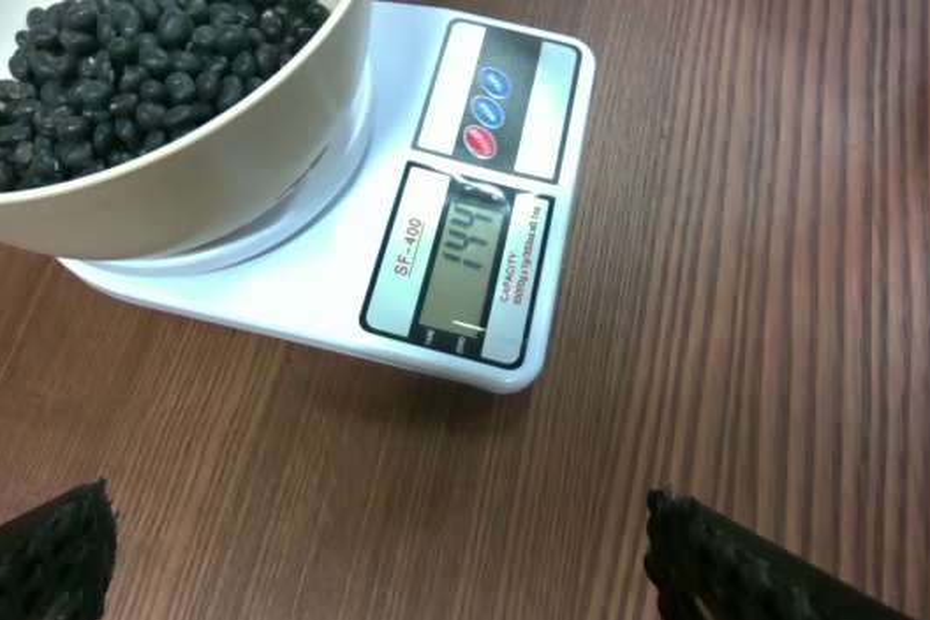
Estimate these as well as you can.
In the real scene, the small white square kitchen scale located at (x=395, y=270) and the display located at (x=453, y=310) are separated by 2.5 centimeters, point to point.
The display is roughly 1.9 centimeters across.
